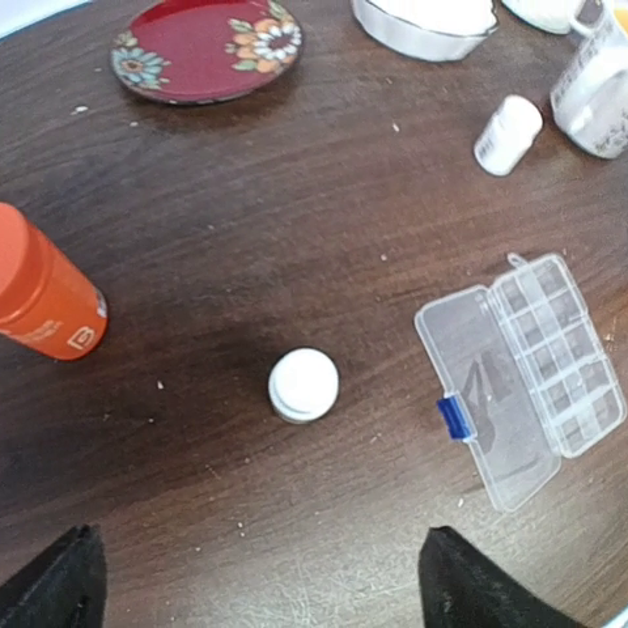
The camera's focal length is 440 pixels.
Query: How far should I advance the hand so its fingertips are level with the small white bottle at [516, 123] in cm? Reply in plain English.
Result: 21.5cm more.
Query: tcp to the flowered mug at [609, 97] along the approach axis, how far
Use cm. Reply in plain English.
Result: I'd say 23.2cm.
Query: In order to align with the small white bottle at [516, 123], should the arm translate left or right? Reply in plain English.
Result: Should be right.
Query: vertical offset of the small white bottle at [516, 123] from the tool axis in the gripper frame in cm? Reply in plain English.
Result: Looks like 11.3cm up.
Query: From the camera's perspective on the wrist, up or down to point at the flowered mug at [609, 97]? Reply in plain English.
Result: The answer is up.
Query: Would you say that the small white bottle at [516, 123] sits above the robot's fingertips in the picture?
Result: Yes.
